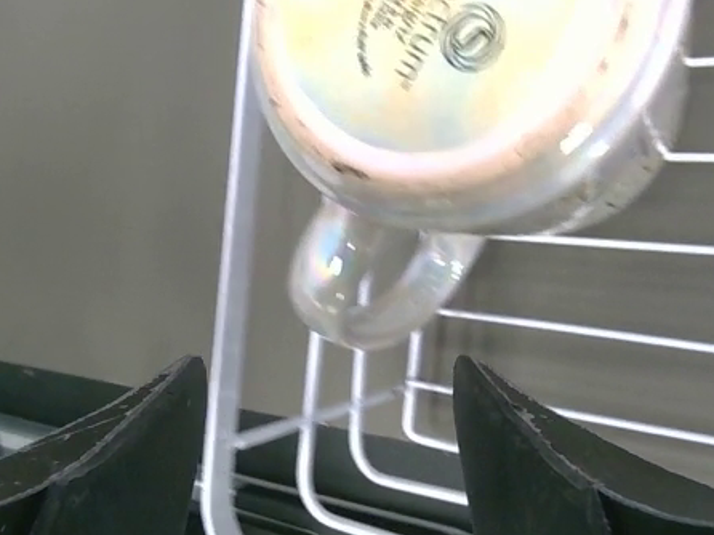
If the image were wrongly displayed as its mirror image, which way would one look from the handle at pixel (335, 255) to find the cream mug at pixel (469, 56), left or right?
left
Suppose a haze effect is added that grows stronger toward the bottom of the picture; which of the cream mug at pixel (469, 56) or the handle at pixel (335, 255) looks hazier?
the handle
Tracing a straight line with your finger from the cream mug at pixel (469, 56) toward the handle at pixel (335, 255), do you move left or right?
left
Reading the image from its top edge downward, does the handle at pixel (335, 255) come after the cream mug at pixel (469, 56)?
yes
